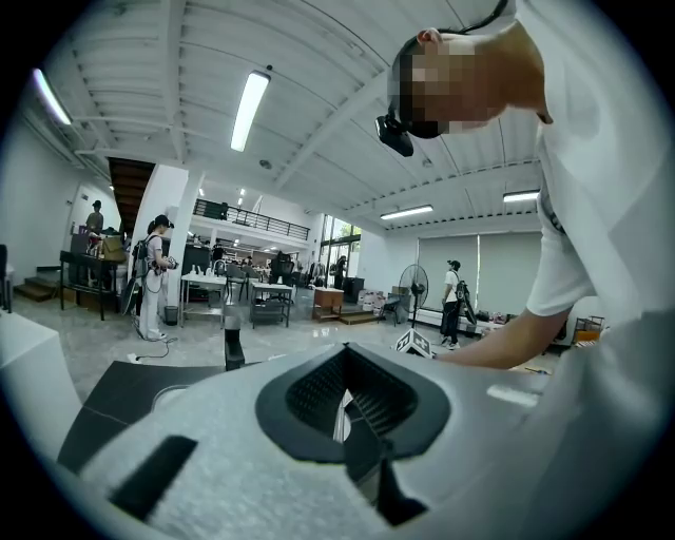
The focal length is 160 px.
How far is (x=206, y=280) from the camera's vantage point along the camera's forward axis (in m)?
2.137

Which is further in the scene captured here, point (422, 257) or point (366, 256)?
point (366, 256)

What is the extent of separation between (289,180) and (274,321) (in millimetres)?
2909

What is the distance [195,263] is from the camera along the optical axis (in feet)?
7.500

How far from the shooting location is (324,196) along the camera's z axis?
3.563 meters

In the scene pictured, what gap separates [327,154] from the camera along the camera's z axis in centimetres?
213.8

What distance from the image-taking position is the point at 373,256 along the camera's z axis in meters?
5.357

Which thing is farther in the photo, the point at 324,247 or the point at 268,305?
the point at 324,247

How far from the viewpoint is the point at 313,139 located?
1702 millimetres

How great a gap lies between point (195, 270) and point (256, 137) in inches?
94.98

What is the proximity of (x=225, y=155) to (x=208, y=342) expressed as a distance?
3032mm

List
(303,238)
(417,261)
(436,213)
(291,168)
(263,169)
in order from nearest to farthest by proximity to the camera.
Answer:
1. (291,168)
2. (263,169)
3. (436,213)
4. (417,261)
5. (303,238)

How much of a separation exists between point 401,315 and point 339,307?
1.784 metres

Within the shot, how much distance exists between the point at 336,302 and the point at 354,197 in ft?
8.010

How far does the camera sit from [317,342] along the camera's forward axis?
2.450m

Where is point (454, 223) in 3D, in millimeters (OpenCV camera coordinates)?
(3030, -1217, 3686)

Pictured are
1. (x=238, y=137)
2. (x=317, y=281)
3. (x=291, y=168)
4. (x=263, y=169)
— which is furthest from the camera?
(x=317, y=281)

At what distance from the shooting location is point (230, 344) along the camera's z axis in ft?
1.230

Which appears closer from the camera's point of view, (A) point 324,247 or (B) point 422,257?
(B) point 422,257

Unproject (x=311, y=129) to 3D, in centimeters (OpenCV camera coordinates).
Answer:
(-38.2, -179.9, 165.5)

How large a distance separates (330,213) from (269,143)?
2.212 metres

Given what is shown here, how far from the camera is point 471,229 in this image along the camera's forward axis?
335.3cm

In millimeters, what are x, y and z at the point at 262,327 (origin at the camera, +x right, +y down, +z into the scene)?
(-1434, 1077, 2621)
